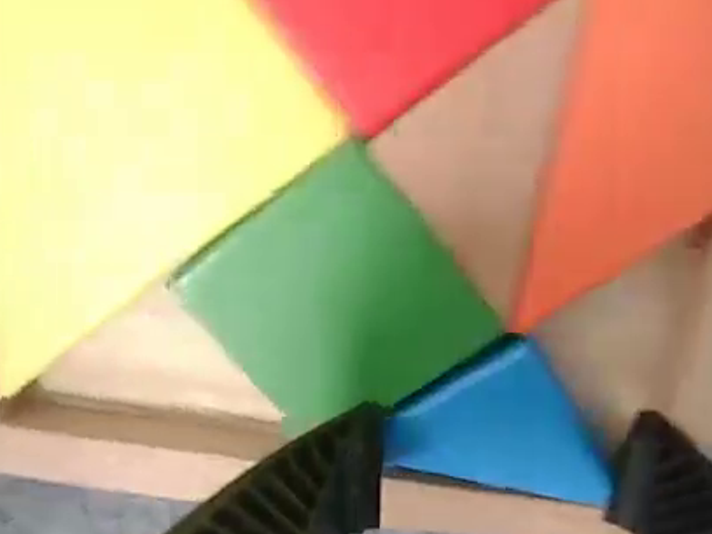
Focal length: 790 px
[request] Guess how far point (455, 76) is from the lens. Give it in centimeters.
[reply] Point (455, 76) sits about 10.8 centimeters away.
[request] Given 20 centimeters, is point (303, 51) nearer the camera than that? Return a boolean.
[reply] true
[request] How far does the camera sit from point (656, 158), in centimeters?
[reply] Around 10.7 centimeters.
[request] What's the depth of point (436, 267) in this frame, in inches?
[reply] Point (436, 267) sits about 4.6 inches away.
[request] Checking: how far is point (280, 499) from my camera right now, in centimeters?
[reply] Around 10.1 centimeters.
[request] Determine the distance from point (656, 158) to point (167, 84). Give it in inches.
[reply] 2.7 inches or so.
